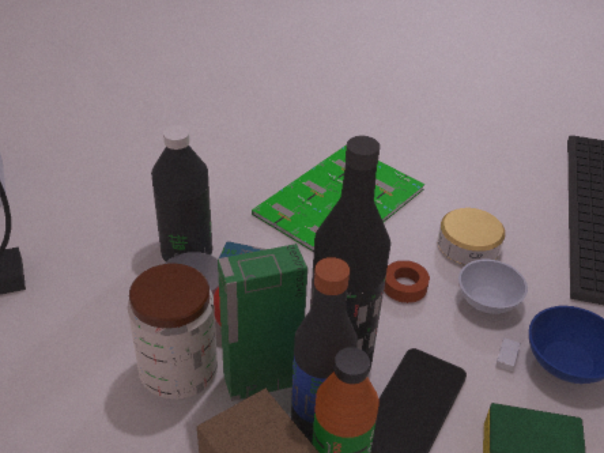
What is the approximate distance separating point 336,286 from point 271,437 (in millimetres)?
165

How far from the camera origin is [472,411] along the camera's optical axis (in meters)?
0.84

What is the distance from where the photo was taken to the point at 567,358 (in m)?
0.90

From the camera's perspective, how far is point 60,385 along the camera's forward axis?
846mm

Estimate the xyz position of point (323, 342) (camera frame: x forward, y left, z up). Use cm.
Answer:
(70.1, -1.9, -10.6)

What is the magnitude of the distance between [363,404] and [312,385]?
79 millimetres

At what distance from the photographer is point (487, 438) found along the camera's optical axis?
0.79m

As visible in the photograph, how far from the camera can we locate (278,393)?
84.9cm

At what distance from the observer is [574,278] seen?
986 mm

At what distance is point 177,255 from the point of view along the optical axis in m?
0.98

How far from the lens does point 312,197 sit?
1.09 metres

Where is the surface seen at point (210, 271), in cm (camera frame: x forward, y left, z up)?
(94.0, 11.3, -5.5)

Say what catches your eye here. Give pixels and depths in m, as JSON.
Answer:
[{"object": "bowl", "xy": [493, 286], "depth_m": 0.982}, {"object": "bottle", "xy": [320, 340], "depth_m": 0.702}, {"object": "box", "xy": [260, 317], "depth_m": 0.763}]
